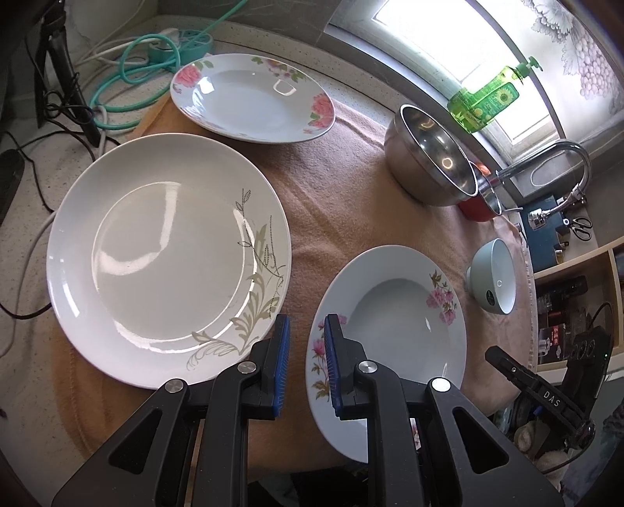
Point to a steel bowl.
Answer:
[429,156]

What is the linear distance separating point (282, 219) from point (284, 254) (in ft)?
0.08

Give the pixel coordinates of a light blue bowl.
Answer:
[495, 277]

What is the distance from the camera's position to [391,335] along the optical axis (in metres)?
0.21

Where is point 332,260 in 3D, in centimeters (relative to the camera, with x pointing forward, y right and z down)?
(20.7, 2.0, 0.2)

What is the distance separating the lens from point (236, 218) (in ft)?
0.58

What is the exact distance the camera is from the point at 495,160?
0.48m

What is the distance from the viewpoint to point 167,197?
0.16 metres

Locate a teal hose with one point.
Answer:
[129,74]

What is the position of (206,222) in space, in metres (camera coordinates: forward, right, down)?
(0.167, -0.076, -0.027)

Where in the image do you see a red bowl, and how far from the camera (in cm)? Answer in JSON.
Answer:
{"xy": [480, 203], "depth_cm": 30.3}

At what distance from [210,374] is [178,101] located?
0.692 feet

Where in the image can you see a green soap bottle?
(488, 98)

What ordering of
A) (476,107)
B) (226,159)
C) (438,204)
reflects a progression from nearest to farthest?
(226,159) < (438,204) < (476,107)

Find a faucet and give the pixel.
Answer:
(547, 151)

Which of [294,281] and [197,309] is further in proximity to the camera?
[294,281]

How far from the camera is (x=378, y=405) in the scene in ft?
0.20

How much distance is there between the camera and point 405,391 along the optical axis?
0.07 meters

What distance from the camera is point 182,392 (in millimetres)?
61

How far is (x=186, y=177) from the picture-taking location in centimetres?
16.4

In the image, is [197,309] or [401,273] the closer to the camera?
[197,309]

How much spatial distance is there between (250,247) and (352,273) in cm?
7.7

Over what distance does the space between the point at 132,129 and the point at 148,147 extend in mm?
114
